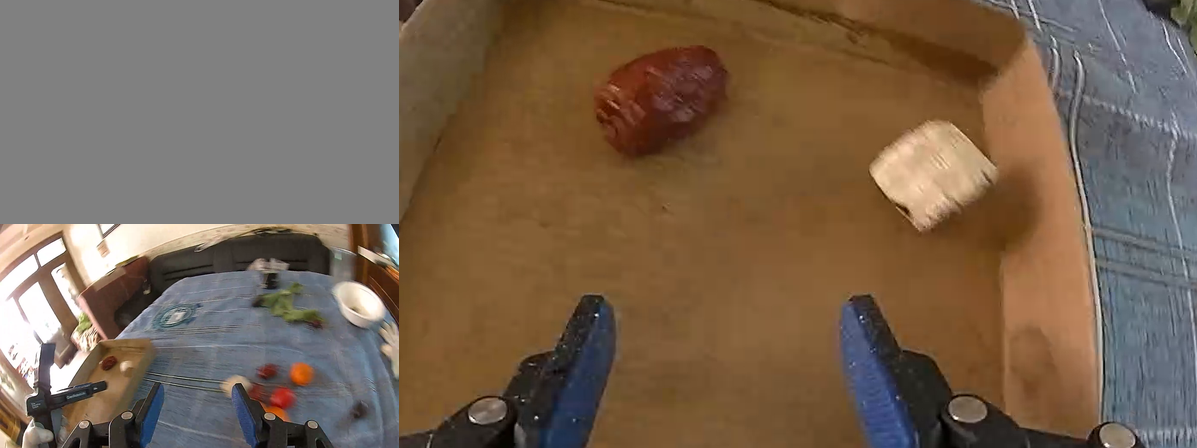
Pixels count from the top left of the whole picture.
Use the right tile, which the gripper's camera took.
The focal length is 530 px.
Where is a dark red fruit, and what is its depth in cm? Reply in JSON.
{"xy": [660, 99], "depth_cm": 15.5}
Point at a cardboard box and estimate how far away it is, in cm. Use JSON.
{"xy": [458, 73], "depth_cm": 15.9}
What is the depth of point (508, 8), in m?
0.182
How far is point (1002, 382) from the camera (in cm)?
14.1
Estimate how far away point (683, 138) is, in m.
0.170
